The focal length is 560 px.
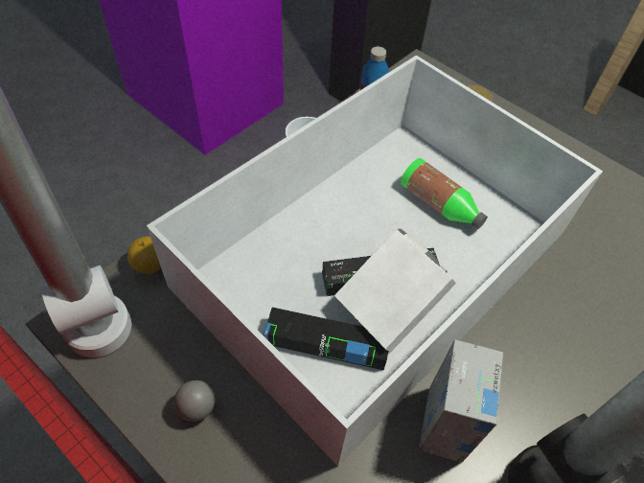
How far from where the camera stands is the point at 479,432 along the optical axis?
27.30 inches

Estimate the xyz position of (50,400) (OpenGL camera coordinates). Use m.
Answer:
(-0.243, -0.142, -0.512)

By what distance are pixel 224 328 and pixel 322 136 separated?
1.252 ft

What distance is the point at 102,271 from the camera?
2.694 ft

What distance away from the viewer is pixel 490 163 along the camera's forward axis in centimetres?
107.3

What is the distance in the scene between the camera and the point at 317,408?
0.696 m

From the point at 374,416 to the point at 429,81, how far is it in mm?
641

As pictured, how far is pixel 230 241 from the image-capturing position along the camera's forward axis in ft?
3.232

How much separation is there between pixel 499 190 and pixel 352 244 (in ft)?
1.062

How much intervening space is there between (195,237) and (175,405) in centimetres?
26.0

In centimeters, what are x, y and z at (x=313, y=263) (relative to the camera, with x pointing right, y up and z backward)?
(-1.4, -3.7, -98.4)

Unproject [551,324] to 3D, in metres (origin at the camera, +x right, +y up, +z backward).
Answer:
(0.384, -0.138, -0.934)

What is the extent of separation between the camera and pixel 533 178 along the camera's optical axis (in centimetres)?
101.6

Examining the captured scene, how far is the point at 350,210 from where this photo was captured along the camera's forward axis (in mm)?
1056

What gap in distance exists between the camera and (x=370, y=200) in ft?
3.514

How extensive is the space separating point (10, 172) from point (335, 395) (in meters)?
0.524

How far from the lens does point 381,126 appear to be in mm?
1131

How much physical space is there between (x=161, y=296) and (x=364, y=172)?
0.452m

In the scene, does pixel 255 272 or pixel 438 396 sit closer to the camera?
pixel 438 396
